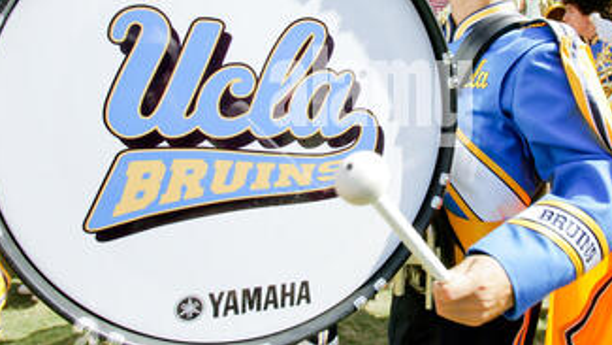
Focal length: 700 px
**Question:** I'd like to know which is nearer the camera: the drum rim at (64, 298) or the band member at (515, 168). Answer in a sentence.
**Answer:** Measured from the camera, the closer of the drum rim at (64, 298) and the band member at (515, 168) is the drum rim.

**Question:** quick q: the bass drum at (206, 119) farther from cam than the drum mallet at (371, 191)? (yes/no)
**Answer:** Yes.

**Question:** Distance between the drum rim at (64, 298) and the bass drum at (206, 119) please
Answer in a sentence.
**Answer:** Measured point to point, the drum rim at (64, 298) and the bass drum at (206, 119) are 32.9 centimetres apart.

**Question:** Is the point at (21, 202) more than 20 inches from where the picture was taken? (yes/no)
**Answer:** Yes.

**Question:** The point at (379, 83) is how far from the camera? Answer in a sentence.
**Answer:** The range from the camera to the point at (379, 83) is 118.1 centimetres.

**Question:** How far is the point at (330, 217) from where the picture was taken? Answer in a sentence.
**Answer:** The camera sees the point at (330, 217) at a depth of 114.5 centimetres.

